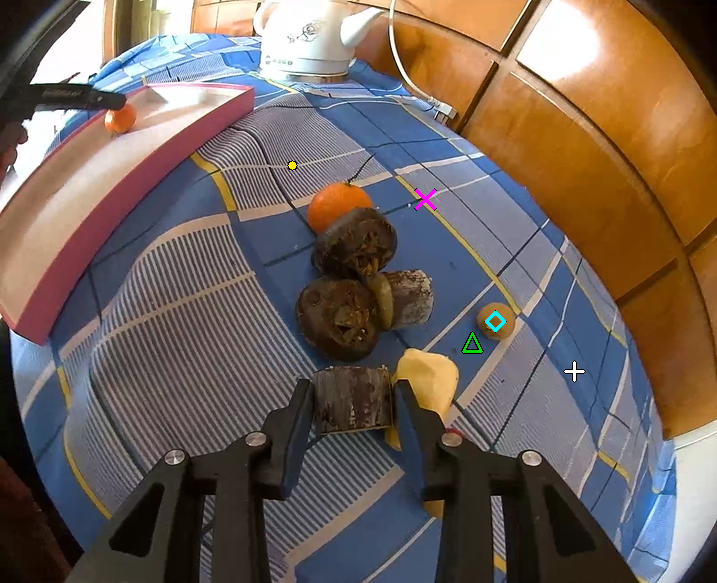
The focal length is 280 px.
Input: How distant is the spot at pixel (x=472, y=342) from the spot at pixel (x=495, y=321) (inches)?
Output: 0.9 in
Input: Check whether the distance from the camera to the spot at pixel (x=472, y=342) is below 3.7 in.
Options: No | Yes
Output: No
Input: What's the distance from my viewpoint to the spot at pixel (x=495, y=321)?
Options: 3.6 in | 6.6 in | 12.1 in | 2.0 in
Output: 6.6 in
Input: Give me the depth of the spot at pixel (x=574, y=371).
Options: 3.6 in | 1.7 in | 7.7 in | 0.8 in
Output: 7.7 in
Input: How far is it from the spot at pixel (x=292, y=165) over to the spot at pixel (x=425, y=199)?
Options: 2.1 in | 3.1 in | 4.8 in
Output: 4.8 in
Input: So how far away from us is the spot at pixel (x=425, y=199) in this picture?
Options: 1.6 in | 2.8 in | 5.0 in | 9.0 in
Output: 9.0 in
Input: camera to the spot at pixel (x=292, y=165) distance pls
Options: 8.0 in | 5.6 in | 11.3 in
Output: 8.0 in
